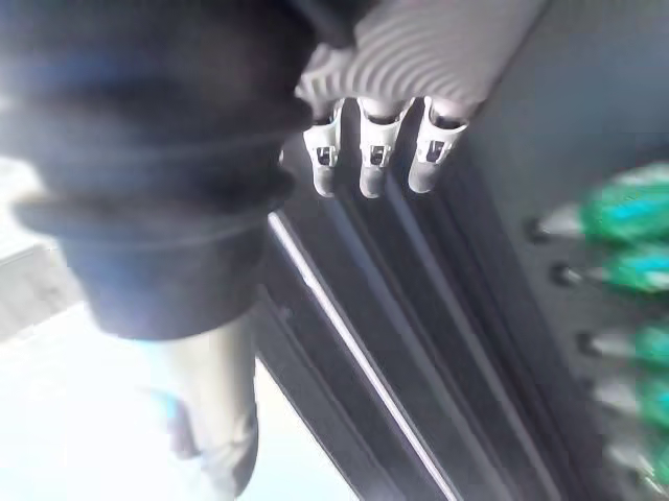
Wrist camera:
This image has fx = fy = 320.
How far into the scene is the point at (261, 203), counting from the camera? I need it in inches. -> Estimated at 2.4 inches.
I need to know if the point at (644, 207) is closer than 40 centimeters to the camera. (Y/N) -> Y
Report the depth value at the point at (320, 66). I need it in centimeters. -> About 10.1 centimeters.
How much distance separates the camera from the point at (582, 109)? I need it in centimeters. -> Estimated at 35.0 centimeters.
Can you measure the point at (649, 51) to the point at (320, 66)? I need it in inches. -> Estimated: 16.1 inches.
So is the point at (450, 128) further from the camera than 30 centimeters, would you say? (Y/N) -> N
